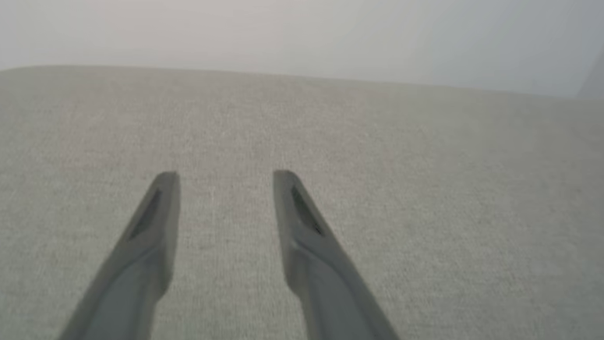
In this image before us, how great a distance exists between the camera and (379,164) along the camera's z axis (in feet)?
1.010

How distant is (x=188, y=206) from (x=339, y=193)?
106mm

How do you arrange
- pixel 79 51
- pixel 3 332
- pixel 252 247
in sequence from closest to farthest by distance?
1. pixel 3 332
2. pixel 252 247
3. pixel 79 51

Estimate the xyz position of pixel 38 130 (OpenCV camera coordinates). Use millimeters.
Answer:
(-228, -31, 288)

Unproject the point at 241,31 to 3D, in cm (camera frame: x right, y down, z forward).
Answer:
(-9.9, -22.8, 59.2)

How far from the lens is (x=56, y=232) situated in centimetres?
21.5

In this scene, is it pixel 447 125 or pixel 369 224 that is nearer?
pixel 369 224

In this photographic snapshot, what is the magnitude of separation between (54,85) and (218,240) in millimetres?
277

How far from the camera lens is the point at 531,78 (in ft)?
2.531

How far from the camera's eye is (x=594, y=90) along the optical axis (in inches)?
32.45

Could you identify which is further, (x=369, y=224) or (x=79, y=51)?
(x=79, y=51)

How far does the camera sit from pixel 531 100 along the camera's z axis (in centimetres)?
42.9

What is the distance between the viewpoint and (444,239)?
264 millimetres

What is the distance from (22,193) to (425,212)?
277 mm

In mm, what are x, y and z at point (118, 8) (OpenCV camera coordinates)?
(-290, -254, 527)

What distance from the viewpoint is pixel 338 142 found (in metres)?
0.324

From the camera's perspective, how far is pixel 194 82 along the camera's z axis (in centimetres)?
38.9

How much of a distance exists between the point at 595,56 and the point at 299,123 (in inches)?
28.31

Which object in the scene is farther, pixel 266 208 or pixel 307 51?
pixel 307 51

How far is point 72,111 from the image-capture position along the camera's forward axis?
1.041 ft

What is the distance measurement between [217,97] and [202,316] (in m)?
0.224

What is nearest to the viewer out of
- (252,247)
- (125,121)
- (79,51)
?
(252,247)

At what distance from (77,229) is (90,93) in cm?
18.9
